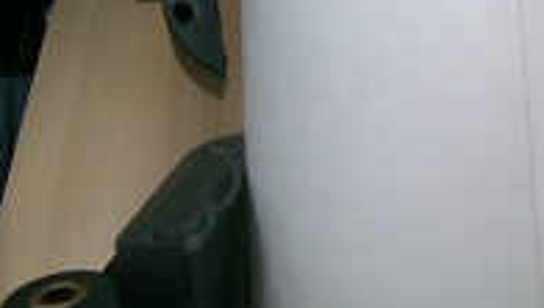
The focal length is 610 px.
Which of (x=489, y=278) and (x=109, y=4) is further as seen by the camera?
(x=109, y=4)

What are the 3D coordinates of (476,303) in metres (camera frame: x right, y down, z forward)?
(0.025, 0.018, 0.070)

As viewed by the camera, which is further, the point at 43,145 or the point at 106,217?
the point at 43,145

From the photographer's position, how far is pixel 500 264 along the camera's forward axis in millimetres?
70

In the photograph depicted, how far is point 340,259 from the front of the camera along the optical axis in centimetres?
7.6

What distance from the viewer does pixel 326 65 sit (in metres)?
0.08

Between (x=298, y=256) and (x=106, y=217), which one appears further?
(x=106, y=217)

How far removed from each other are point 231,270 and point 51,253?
201 mm

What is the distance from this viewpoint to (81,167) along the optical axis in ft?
0.94

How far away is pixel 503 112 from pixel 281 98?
0.098ft

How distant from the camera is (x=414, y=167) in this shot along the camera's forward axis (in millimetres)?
74

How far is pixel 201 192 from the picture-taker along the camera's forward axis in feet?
0.26

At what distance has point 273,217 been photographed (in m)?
0.08

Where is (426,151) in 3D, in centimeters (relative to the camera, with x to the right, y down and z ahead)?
(1.9, 0.0, 7.4)

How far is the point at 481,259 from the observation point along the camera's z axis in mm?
71

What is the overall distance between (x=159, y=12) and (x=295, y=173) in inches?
10.75

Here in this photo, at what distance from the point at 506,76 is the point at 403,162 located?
0.02 metres

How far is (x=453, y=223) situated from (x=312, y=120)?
2.3cm

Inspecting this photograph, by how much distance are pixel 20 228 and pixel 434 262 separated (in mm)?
237

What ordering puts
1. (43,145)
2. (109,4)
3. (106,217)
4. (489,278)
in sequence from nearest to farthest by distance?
(489,278) → (106,217) → (43,145) → (109,4)

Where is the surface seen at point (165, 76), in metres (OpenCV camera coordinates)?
(-0.050, -0.038, 0.305)

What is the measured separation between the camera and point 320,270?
3.04 inches

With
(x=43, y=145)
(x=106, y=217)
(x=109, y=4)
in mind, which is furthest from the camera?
(x=109, y=4)
